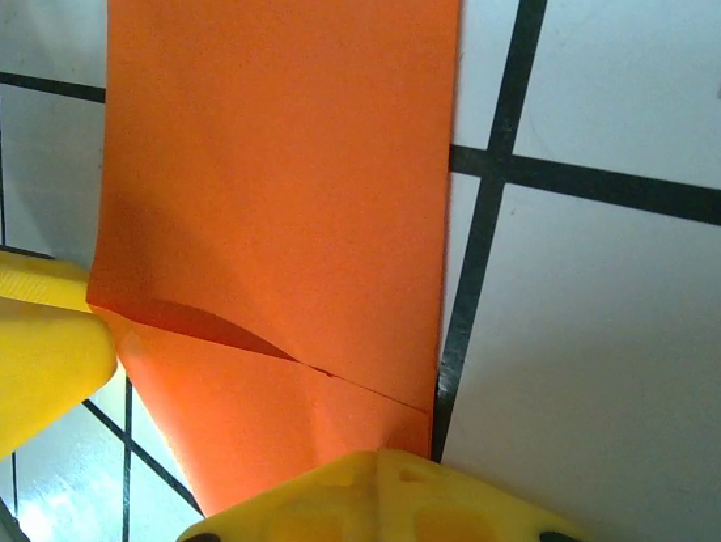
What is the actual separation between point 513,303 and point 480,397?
0.02 meters

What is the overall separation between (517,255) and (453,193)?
1.4 centimetres

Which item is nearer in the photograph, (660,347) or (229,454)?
(660,347)

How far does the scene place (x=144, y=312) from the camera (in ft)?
0.44

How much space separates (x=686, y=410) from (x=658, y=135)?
3.4 centimetres

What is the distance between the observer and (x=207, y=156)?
0.12 m

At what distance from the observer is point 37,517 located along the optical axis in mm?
222

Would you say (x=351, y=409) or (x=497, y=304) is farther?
(x=351, y=409)

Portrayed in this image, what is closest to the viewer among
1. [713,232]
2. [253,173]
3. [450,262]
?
[713,232]

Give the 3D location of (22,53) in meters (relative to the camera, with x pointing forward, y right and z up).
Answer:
(0.173, -0.112, 0.072)

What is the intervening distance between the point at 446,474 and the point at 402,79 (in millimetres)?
62

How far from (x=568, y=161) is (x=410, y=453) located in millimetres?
54

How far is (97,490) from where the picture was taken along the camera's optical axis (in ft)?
0.58

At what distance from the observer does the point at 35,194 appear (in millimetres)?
180

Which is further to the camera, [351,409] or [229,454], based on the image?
[229,454]

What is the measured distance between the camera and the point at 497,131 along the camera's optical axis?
2.91 inches

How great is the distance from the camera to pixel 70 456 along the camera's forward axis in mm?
190

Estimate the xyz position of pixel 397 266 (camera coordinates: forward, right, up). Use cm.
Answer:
(8.7, 0.6, 0.1)

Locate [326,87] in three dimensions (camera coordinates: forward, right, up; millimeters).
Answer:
(93, -6, 33)

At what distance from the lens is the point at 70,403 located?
112 mm

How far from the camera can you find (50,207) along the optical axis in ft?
0.57

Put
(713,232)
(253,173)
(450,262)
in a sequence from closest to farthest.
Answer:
(713,232), (450,262), (253,173)

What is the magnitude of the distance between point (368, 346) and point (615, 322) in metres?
0.04
